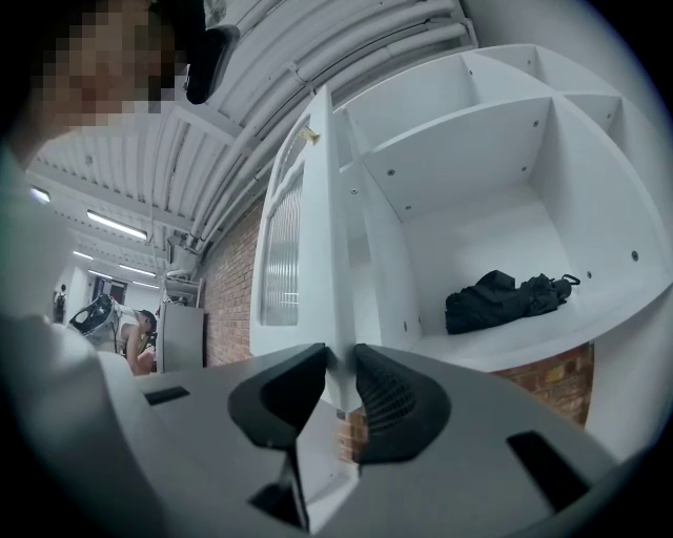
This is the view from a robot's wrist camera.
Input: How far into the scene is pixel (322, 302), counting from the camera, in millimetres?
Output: about 126 millimetres
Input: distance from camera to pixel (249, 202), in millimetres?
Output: about 1549 millimetres
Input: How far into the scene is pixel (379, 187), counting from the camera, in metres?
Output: about 0.302 metres
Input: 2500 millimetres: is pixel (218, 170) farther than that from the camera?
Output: no
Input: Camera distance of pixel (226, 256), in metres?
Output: about 1.609 metres
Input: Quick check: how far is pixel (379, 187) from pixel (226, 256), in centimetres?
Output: about 190.7 centimetres
